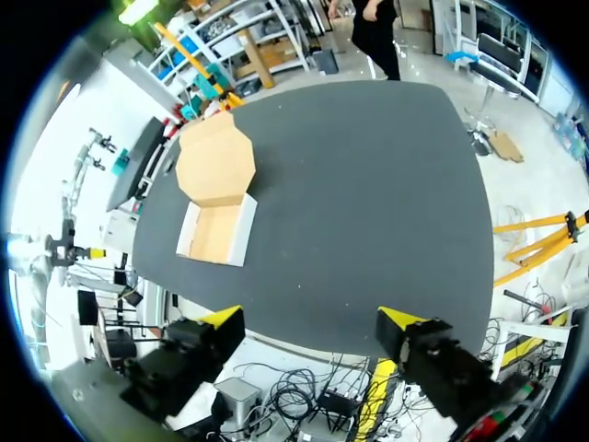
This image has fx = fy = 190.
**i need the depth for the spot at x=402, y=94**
Depth: 37.4 cm.

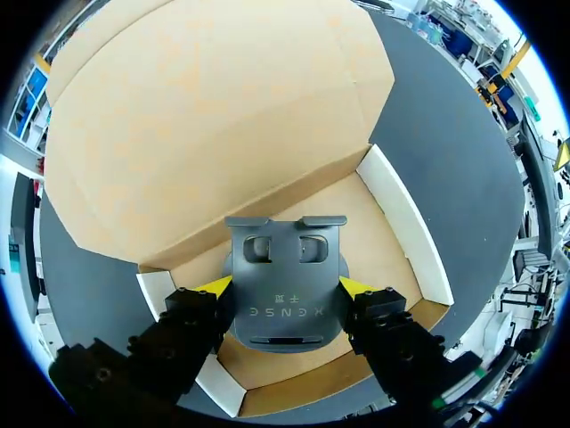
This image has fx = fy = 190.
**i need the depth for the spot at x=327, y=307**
Depth: 8.9 cm.

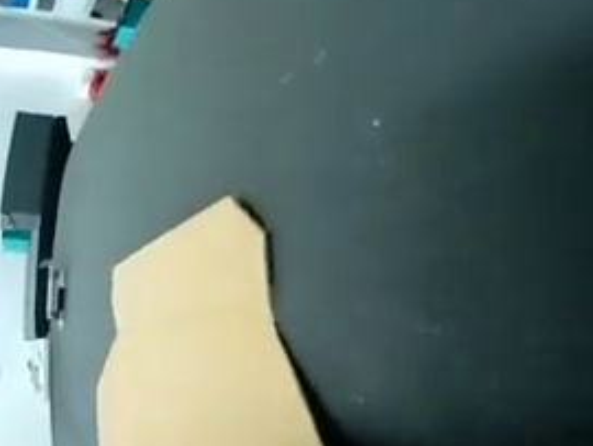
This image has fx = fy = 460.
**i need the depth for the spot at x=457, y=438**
Depth: 7.6 cm.

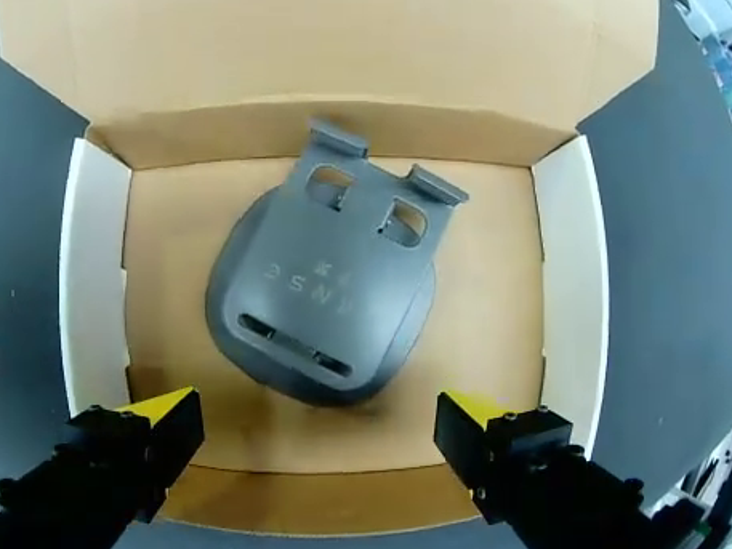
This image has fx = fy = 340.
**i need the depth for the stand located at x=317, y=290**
Depth: 10.6 cm.

